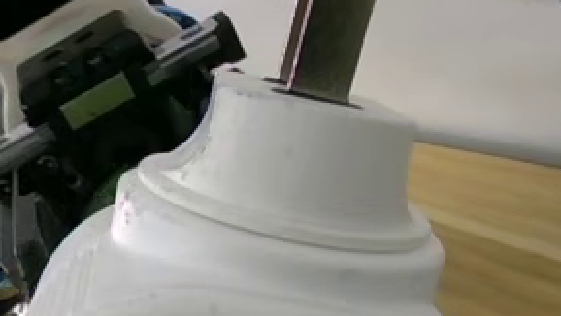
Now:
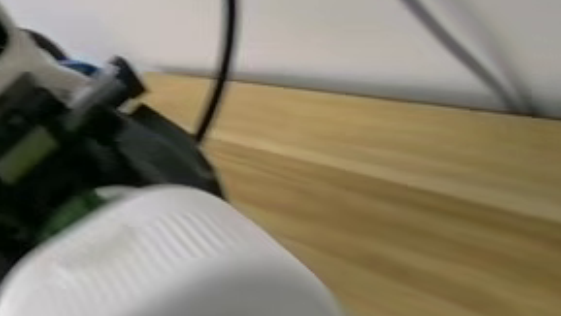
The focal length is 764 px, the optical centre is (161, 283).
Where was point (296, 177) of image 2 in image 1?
hidden
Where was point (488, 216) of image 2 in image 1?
out of view
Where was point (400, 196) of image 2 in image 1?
out of view
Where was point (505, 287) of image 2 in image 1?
out of view
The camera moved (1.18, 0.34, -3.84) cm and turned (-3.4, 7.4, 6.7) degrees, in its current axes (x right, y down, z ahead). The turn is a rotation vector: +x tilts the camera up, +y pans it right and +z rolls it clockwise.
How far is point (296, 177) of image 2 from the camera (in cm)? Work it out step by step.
In image 1: hidden, so can't triangulate
Depth ≈ 55.2 cm
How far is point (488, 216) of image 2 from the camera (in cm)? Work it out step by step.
In image 1: out of view, so can't triangulate
Depth ≈ 41.8 cm
